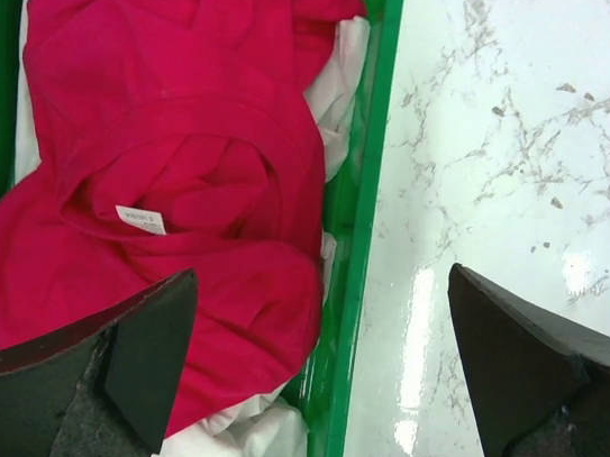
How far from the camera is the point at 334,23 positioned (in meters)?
0.291

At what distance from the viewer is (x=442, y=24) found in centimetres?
32.5

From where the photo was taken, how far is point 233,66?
245 mm

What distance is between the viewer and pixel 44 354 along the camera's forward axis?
7.8 centimetres

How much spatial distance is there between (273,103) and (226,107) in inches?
1.16

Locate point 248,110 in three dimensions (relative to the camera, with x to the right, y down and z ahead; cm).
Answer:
(-3.2, -6.7, 25.1)

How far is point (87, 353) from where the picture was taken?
0.083 m

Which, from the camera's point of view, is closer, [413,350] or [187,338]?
[187,338]

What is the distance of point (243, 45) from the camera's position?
0.250 metres

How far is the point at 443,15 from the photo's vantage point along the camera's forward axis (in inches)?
12.78

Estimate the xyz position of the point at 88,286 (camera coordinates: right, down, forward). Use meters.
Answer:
(-0.121, 0.033, 0.252)

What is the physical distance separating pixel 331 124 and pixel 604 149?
8.89 inches

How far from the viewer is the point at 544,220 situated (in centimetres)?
33.2

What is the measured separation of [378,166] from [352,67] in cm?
7.3

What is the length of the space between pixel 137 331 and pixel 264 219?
16.2 centimetres

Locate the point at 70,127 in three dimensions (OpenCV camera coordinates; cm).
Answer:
(-14.1, -6.1, 26.8)

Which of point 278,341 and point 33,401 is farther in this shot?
point 278,341

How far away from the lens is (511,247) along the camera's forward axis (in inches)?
12.99

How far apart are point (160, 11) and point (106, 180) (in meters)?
0.098

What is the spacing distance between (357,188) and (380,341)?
12.5 centimetres

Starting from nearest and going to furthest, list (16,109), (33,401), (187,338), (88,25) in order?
(33,401) < (187,338) < (88,25) < (16,109)

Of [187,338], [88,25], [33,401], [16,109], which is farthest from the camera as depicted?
[16,109]

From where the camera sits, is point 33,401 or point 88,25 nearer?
point 33,401
